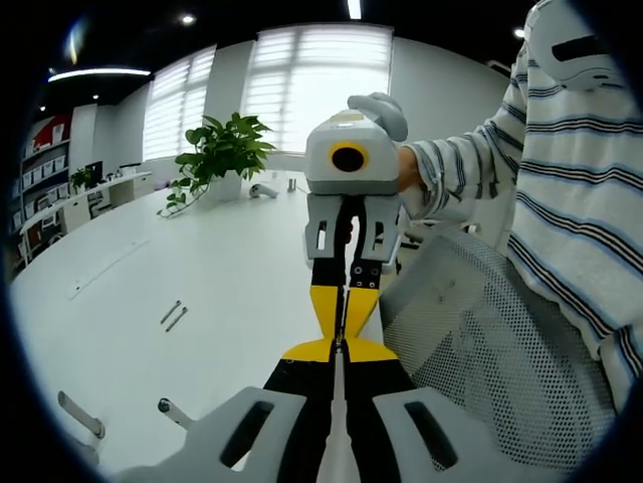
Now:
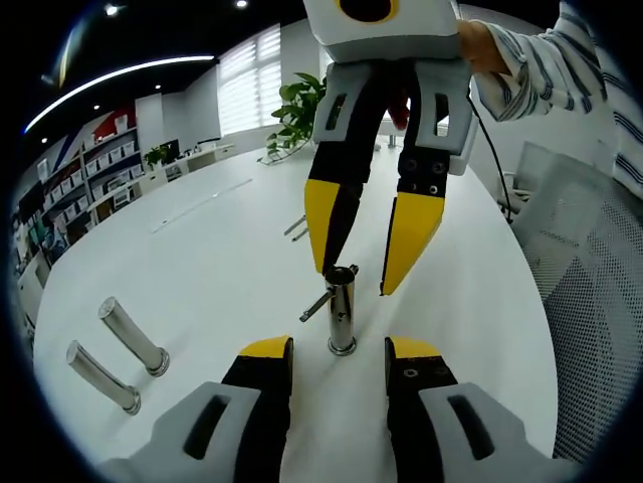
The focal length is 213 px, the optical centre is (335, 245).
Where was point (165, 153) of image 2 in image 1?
[89, 176]
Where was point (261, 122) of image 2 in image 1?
[179, 150]
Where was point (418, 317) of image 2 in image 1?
hidden
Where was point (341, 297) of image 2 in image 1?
moved
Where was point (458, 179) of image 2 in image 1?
hidden
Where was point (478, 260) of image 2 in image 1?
hidden
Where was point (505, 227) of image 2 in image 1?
hidden
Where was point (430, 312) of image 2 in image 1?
hidden
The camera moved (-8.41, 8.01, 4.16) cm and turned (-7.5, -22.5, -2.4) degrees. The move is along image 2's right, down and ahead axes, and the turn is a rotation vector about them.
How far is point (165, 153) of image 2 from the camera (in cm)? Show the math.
Match in image 1: (89, 176)
Lens distortion: too large to triangulate
Depth by eye ≈ 217.6 cm
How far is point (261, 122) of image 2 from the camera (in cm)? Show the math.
Match in image 1: (179, 150)
Lens distortion: too large to triangulate
Depth by eye ≈ 286.0 cm
